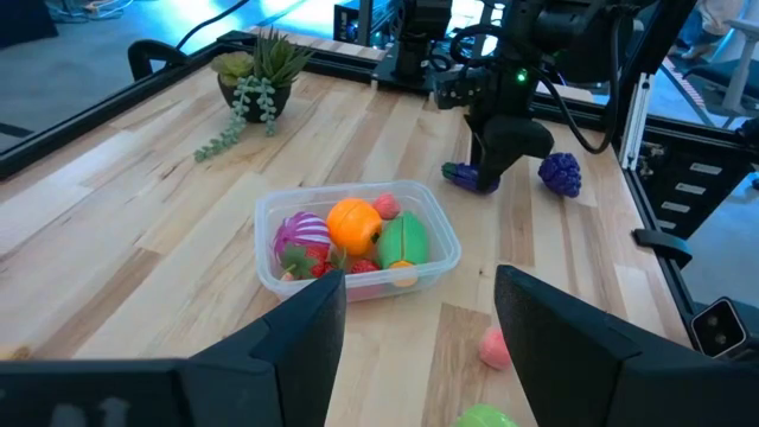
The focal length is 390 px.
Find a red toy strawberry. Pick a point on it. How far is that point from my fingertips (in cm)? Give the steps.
Where the fingertips would meet: pixel (418, 284), depth: about 11.0 cm
Red toy strawberry: pixel (301, 259), depth: about 31.1 cm
Forward = object depth - fingertip depth = 31.1 - 11.0 = 20.1 cm
Right of the fingertips: about -7.6 cm
Down from the fingertips: about 1.5 cm
Distance = sqrt(forward^2 + right^2 + down^2) = sqrt(20.1^2 + (-7.6)^2 + 1.5^2) = 21.5 cm
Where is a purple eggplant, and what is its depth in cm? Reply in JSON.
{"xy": [459, 172], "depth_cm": 48.5}
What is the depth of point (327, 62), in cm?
73.2
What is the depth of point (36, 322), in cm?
30.4
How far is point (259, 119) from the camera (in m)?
0.55
